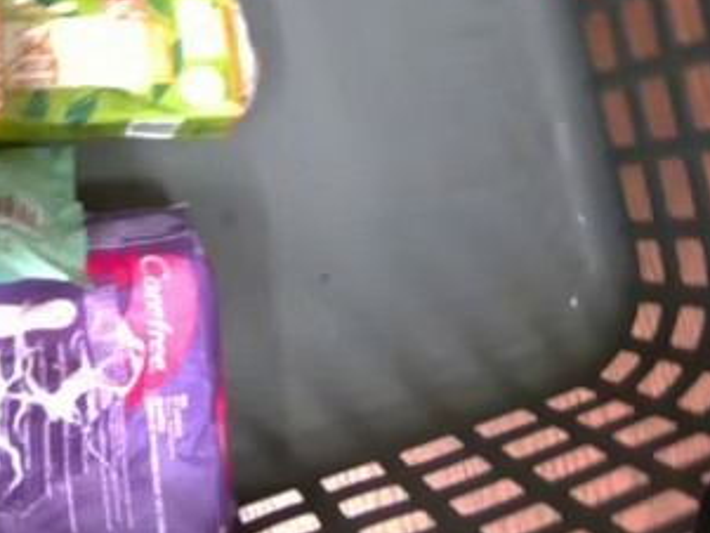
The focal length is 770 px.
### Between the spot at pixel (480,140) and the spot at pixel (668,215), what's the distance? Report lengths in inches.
approximately 3.5 inches

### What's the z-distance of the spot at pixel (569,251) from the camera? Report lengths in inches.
approximately 14.9 inches

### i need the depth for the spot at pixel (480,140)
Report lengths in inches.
approximately 14.2 inches

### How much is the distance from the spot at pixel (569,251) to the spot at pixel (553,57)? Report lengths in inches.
approximately 3.6 inches

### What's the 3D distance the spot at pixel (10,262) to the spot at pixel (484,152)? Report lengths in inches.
approximately 8.6 inches

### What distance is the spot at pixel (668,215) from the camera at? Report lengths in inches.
approximately 13.8 inches

